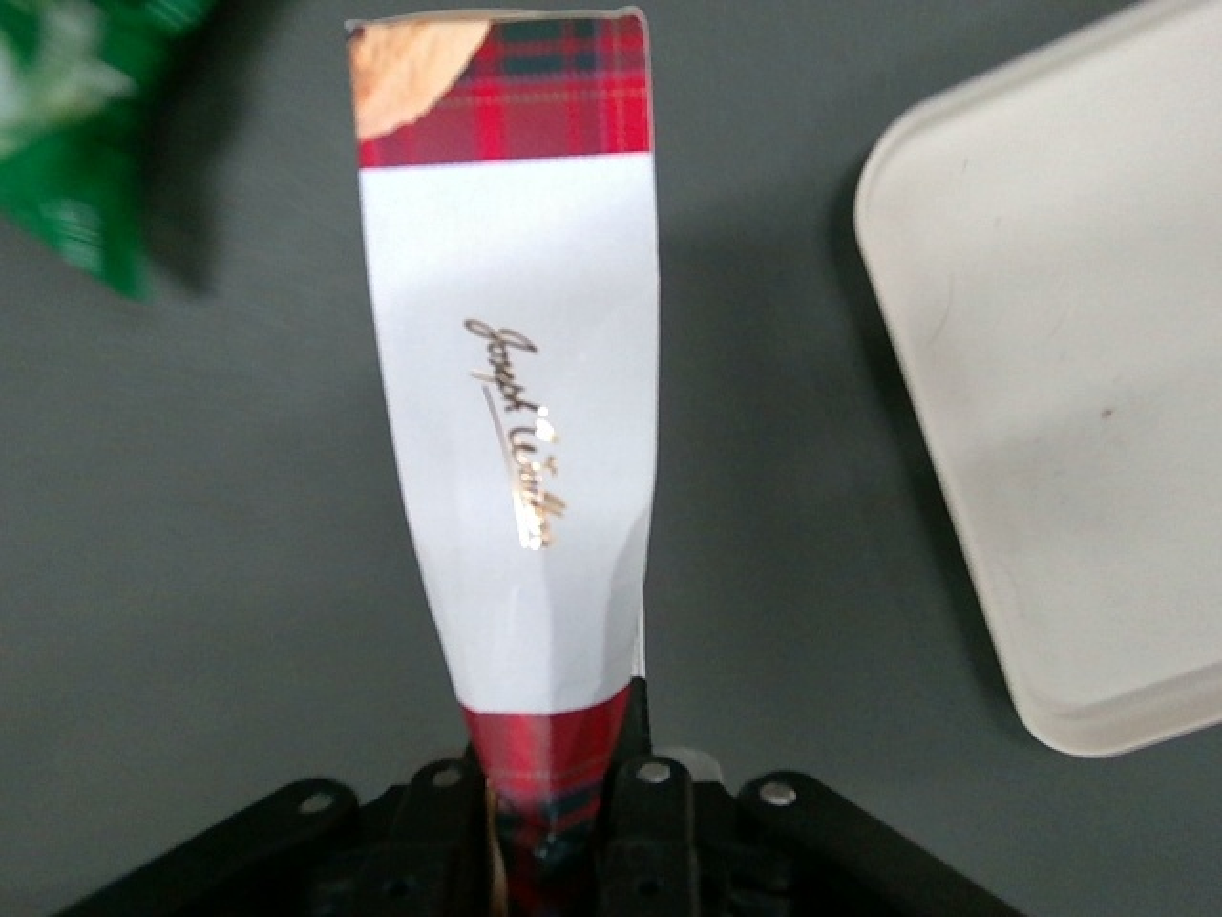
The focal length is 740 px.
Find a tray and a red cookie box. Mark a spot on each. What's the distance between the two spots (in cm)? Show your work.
Tray: at (1070, 383), depth ≈ 24.9 cm
Red cookie box: at (512, 409), depth ≈ 9.0 cm
Offset in the image plane ≈ 16.7 cm
Depth offset = 24.9 − 9.0 = 15.9 cm
Straight-line distance = √(offset in the image plane² + depth offset²) = √(16.7² + 15.9²) = 23.1 cm
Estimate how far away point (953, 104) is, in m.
0.227
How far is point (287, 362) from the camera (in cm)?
25.2
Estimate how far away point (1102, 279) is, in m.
0.240
